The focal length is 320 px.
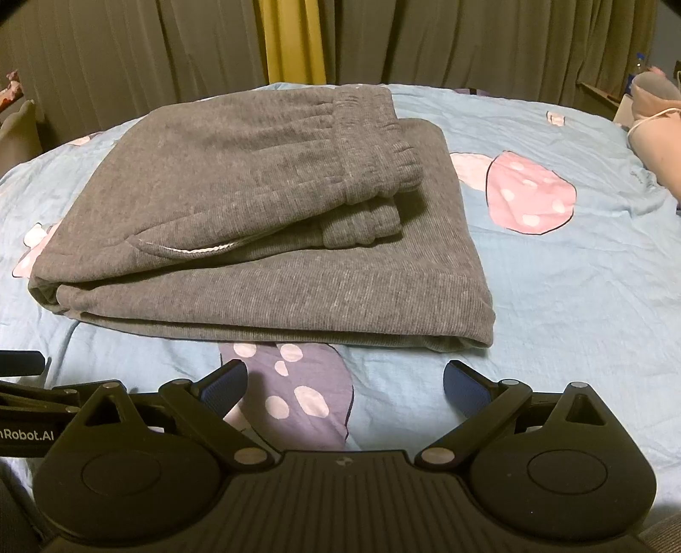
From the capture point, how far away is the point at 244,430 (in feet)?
0.452

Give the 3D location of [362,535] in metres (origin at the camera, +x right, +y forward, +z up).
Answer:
(0.002, 0.038, -0.037)

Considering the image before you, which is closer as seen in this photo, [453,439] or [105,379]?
[453,439]

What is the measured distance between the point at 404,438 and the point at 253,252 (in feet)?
0.405

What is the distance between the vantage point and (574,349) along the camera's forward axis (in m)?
0.168

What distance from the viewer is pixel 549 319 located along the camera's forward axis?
185mm

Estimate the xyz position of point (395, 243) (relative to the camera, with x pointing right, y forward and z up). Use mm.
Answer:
(27, 180, 28)

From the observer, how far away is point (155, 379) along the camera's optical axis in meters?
0.154

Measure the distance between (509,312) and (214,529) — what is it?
0.200 m

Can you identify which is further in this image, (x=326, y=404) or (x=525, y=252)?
(x=525, y=252)

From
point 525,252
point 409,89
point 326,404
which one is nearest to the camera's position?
point 326,404

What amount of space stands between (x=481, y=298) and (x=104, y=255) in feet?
0.719

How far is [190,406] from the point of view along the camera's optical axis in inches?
2.88

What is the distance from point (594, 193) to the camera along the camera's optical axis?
27.5 cm

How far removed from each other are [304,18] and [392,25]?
0.332 m

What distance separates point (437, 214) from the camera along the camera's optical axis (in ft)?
0.635

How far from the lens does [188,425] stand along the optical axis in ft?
0.212

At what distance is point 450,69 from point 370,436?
4.420ft

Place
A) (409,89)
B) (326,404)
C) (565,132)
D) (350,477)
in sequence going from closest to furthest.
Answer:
(350,477) → (326,404) → (565,132) → (409,89)

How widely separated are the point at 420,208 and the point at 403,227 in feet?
0.070

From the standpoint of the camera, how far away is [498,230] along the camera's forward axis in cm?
25.1

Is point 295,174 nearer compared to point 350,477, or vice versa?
point 350,477

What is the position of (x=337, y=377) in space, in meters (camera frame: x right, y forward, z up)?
(-0.005, 0.153, -0.042)
